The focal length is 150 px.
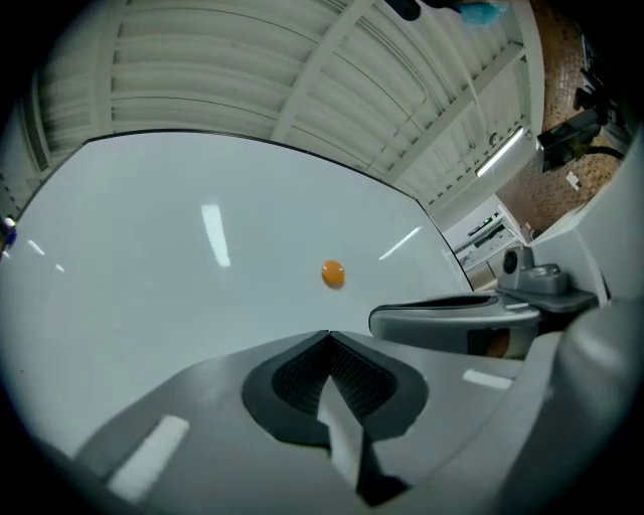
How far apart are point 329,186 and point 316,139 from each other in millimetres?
1394

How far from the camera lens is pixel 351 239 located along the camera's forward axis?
9.04 inches

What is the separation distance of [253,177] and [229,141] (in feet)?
0.468

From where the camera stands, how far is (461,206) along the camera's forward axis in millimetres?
2538

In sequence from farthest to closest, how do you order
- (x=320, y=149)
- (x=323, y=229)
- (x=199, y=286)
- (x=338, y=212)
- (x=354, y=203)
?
(x=320, y=149) > (x=354, y=203) > (x=338, y=212) > (x=323, y=229) > (x=199, y=286)

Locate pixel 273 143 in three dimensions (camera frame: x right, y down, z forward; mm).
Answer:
(-121, -266, 300)

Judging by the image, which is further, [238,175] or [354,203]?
[354,203]

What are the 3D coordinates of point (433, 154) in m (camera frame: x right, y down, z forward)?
(1.543, -1.453, 1.655)

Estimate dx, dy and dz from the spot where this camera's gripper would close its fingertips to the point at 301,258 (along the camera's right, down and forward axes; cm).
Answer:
(-3.4, -5.1, 6.0)

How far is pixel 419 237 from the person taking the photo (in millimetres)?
380

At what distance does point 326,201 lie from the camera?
0.257 metres

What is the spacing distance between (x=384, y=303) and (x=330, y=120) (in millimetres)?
1614

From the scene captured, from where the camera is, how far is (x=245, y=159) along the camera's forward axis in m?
0.223

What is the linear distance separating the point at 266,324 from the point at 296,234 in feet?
0.355

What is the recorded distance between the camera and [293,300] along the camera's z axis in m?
0.139

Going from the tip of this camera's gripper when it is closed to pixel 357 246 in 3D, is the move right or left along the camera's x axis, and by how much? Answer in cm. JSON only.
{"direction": "right", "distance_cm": 4.2}

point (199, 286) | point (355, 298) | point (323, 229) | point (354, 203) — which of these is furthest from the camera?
point (354, 203)

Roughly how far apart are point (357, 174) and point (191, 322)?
48.6cm

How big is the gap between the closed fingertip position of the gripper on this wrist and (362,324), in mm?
64

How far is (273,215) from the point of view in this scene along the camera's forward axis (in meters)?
0.184

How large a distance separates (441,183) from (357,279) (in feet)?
10.691

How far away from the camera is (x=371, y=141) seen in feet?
4.600

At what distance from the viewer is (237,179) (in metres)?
0.189

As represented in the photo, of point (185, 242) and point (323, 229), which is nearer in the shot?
point (185, 242)

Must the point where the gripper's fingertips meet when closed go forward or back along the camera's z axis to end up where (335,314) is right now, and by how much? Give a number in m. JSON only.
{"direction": "forward", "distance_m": 0.041}

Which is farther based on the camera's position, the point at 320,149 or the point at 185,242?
the point at 320,149

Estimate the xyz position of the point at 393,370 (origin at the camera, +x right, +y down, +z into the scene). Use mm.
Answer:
(35, 57, 62)
